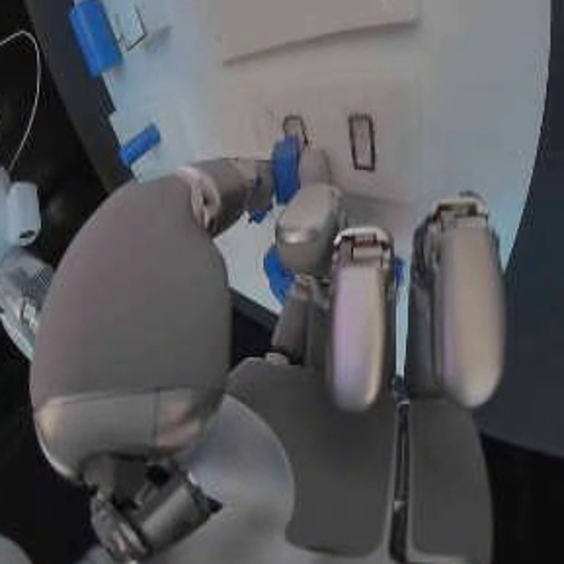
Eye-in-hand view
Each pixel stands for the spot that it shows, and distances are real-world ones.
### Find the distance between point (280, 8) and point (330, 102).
4.1 centimeters

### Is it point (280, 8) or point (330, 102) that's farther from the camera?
point (330, 102)

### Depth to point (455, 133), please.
9.1 centimeters

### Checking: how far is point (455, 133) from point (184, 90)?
17.5 centimeters

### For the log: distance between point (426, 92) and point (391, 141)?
2.3 centimeters

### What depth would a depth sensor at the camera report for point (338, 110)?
10.8 centimeters

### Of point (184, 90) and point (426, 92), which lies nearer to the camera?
point (426, 92)

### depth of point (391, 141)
10.4 centimeters

